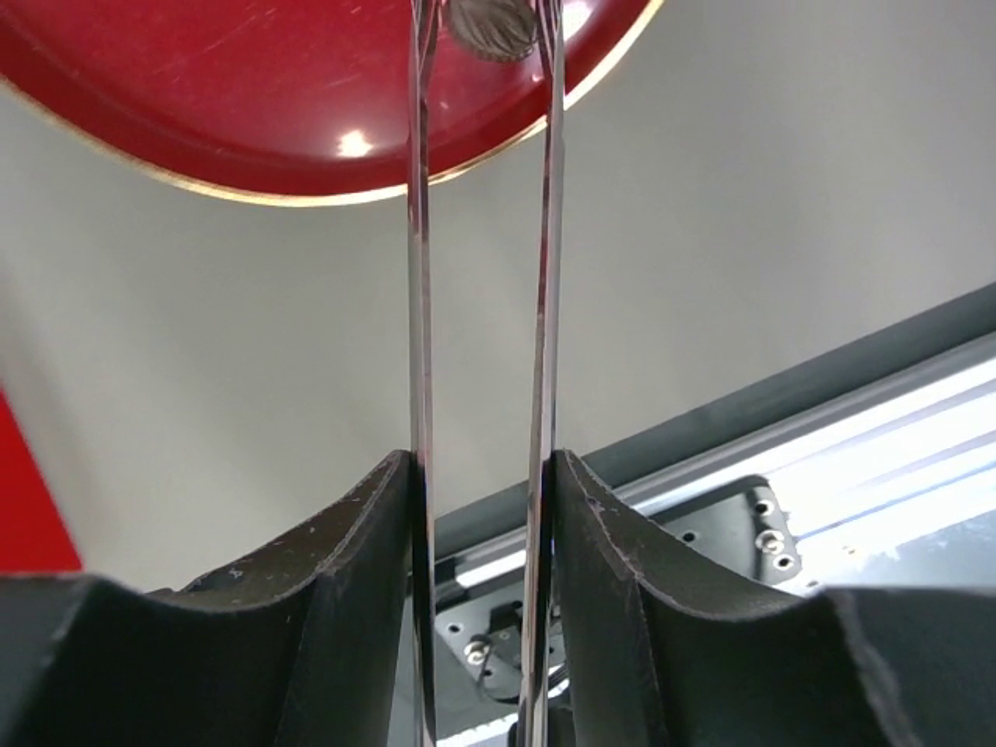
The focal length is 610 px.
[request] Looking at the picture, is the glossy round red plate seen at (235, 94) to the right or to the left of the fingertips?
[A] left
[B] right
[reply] [A] left
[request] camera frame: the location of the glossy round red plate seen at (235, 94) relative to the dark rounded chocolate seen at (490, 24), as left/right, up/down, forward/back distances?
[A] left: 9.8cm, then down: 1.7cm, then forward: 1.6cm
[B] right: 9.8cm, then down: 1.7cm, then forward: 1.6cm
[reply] [A] left: 9.8cm, then down: 1.7cm, then forward: 1.6cm
